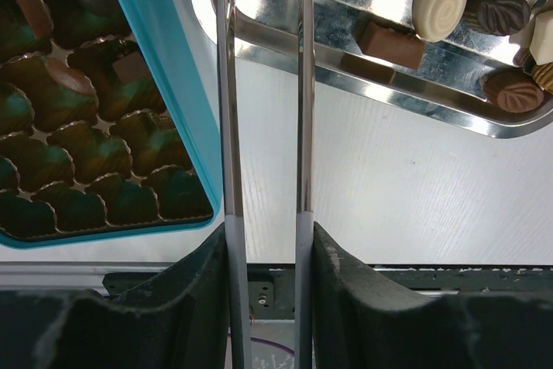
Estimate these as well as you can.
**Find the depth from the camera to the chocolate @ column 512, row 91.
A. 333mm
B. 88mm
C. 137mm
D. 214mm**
D

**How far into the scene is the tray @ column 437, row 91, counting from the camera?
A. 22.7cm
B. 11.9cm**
A

